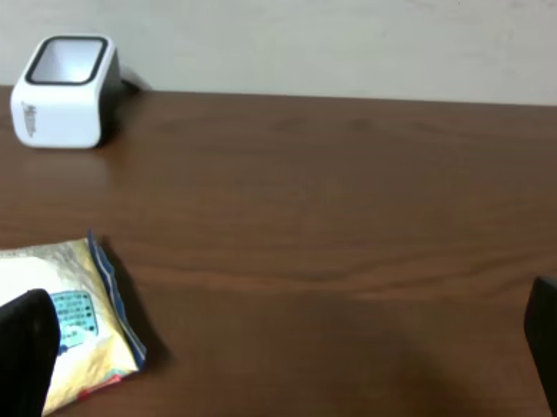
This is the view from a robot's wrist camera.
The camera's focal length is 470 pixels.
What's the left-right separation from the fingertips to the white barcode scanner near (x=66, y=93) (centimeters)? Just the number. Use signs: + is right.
-21.1

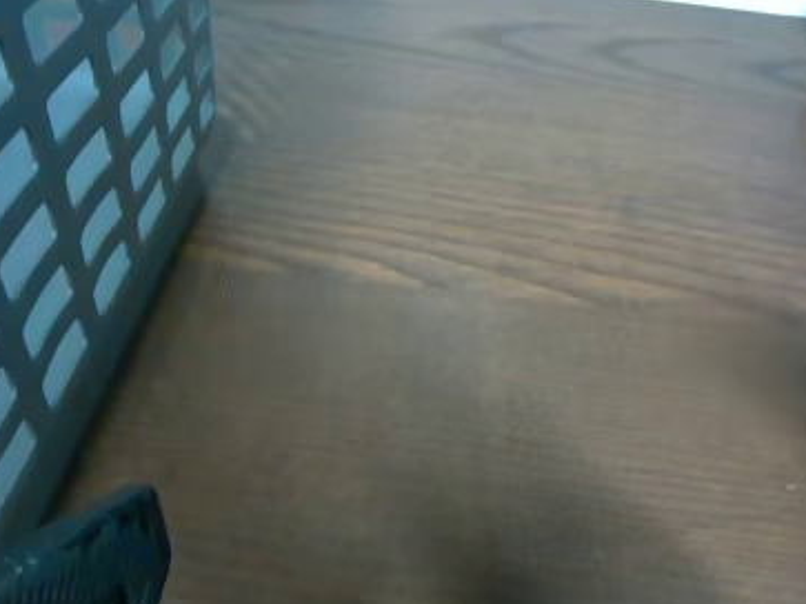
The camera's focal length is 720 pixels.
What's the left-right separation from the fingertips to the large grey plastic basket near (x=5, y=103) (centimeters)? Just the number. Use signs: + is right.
-11.8

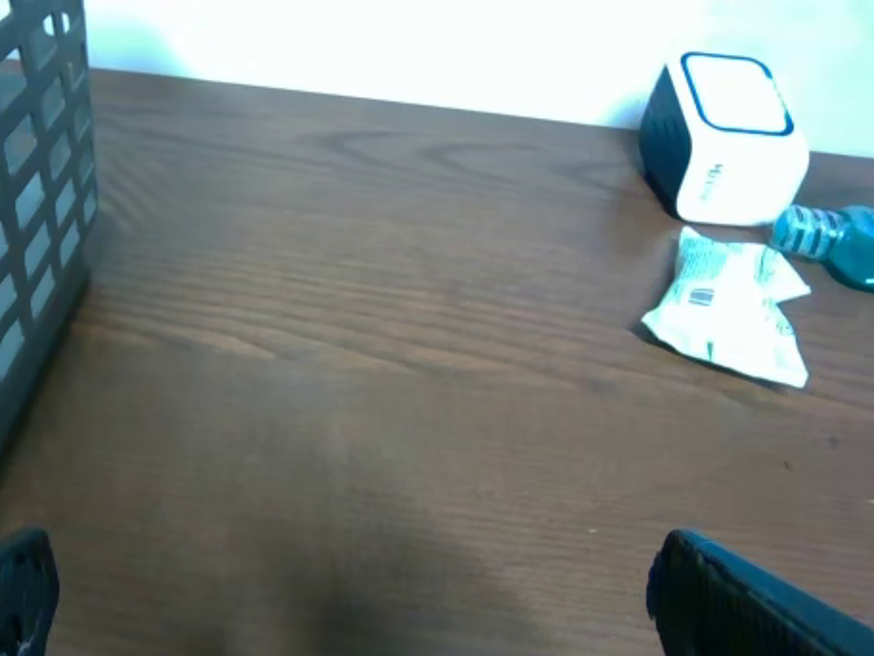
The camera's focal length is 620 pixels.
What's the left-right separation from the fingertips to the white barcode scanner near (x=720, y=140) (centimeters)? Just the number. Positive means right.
25.2

